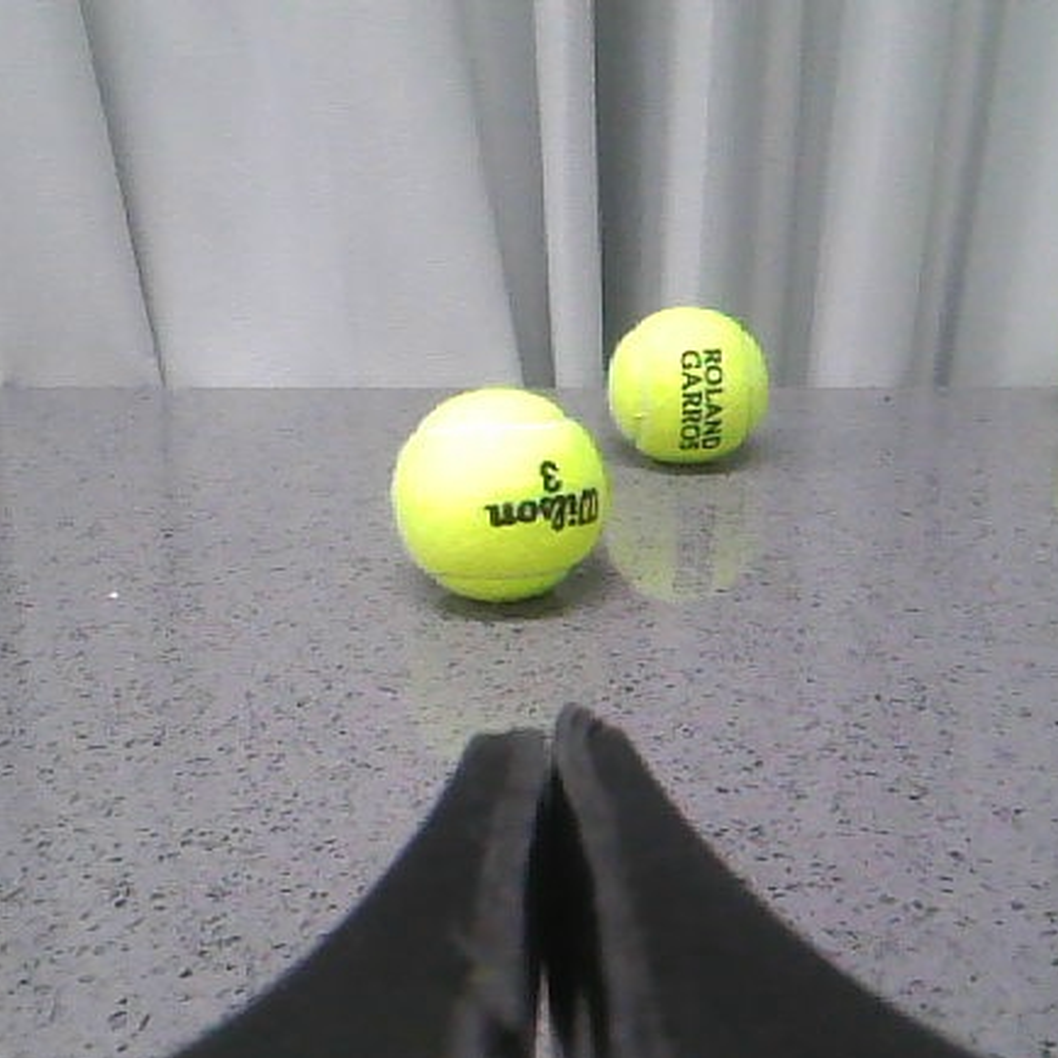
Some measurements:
Before I do anything, I need to know how wide the Wilson tennis ball near [498, 481] is. Measure in cm. Tell me briefly.
Answer: About 6.5 centimetres, judging by the image.
From where this photo was taken, how far away is the Wilson tennis ball near [498, 481] (cm)? Answer in a sentence.
Answer: It's roughly 35.4 centimetres from the lens.
